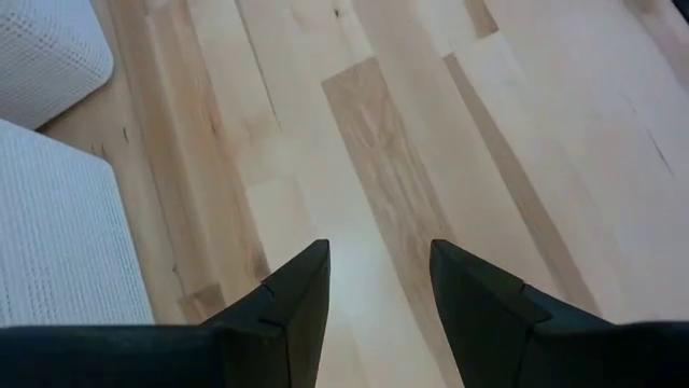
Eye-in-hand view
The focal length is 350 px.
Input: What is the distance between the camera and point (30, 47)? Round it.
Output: 26 cm from the camera.
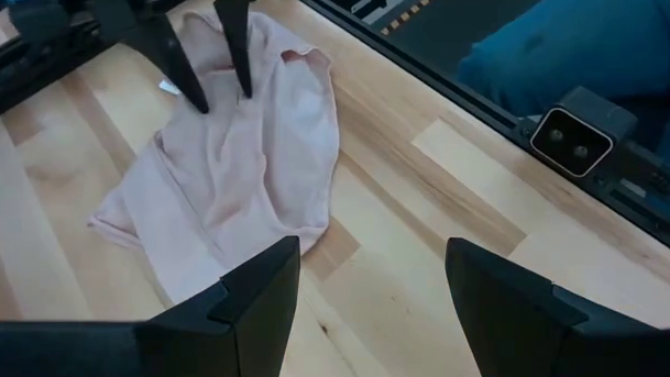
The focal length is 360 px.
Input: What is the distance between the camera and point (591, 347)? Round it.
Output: 5 cm from the camera.
